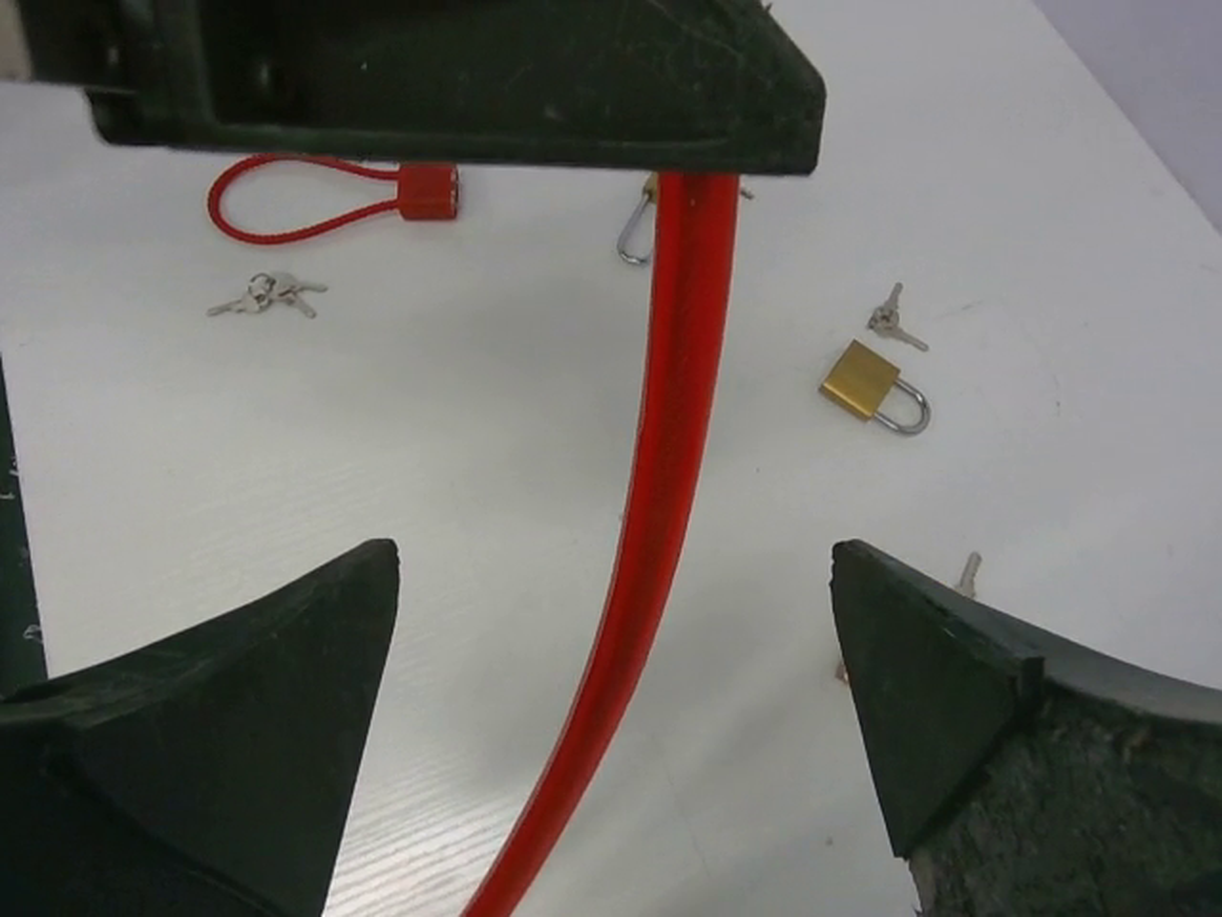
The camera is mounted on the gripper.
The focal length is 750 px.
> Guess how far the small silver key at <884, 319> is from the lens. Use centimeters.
approximately 42.7 cm
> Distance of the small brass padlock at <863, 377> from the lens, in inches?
approximately 15.7 in
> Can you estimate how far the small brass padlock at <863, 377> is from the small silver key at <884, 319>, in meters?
approximately 0.050 m
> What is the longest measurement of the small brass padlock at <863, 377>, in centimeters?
approximately 5.9 cm
